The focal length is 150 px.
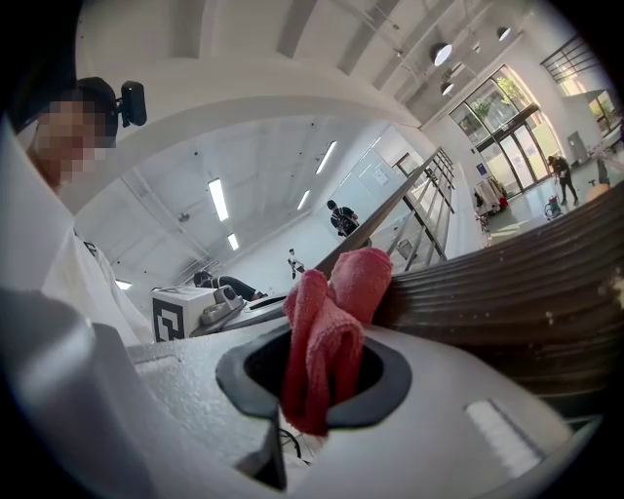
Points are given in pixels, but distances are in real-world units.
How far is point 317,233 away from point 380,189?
304.7 cm

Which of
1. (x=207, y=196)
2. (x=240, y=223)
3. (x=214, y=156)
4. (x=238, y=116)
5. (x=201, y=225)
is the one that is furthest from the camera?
(x=240, y=223)

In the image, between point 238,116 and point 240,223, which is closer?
point 238,116

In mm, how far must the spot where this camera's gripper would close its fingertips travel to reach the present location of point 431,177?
2568

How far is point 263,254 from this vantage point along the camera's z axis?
5254 millimetres

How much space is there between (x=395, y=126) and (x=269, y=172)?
367.1 cm

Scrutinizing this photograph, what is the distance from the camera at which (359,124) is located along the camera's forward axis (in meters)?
3.688

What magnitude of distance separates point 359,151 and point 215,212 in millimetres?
4680

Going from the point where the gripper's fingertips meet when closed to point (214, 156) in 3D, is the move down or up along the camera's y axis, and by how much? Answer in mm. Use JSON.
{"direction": "up", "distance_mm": 1729}

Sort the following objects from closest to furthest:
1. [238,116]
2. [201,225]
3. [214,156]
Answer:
[238,116], [214,156], [201,225]

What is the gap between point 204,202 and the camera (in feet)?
9.539

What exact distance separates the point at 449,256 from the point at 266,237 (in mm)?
5422

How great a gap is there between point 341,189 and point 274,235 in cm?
312.4

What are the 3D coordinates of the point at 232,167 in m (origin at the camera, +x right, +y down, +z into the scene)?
(-1.879, -1.706, 2.773)

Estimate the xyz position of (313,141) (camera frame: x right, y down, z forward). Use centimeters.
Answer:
(-12.8, -314.4, 398.3)

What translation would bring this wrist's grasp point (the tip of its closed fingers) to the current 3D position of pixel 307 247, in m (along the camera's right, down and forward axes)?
(-0.394, 0.059, 5.783)

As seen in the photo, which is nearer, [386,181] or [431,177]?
[431,177]

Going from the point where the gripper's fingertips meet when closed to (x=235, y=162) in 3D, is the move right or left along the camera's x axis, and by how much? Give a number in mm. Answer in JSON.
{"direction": "left", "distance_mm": 1780}

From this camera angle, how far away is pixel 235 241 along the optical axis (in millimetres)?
4009

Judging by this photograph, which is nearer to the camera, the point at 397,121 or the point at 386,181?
the point at 397,121

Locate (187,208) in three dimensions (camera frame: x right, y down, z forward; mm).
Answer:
(-2823, -787, 2544)

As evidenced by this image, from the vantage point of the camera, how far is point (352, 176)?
4.762m

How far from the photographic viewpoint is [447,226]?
56.46 inches

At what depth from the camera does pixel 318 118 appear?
3187 millimetres

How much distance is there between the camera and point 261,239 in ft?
17.596

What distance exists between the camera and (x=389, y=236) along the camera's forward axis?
12.191ft

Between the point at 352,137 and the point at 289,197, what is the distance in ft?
10.803
